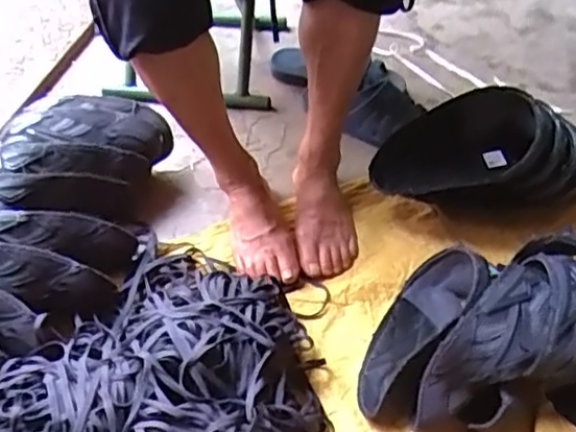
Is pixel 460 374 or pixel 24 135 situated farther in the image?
pixel 24 135

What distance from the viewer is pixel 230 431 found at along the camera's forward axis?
0.699 m

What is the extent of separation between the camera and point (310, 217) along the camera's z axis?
961mm

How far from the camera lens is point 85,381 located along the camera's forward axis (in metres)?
0.735

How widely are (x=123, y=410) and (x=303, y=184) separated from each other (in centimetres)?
40.4

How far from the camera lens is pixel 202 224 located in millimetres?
1024

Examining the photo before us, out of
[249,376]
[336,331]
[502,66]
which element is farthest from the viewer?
[502,66]

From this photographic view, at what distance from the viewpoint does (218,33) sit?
1.280m

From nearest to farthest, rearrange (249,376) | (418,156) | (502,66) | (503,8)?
1. (249,376)
2. (418,156)
3. (502,66)
4. (503,8)

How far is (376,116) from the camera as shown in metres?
1.138

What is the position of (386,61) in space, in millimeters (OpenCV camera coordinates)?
(183, -288, 1266)

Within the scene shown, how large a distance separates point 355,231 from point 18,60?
0.838m

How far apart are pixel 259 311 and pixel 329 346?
128 millimetres

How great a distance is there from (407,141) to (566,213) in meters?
0.266

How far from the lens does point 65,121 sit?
947mm

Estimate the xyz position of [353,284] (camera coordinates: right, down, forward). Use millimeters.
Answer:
(89, 93, 929)

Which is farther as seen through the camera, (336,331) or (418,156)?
(418,156)

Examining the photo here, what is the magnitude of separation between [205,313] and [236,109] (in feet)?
1.619

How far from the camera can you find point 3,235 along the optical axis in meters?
0.815

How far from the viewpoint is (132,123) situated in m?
0.991

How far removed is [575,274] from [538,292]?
0.055 metres

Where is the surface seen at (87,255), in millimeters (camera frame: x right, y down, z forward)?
(-265, 52, 883)

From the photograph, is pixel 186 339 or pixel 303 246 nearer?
pixel 186 339
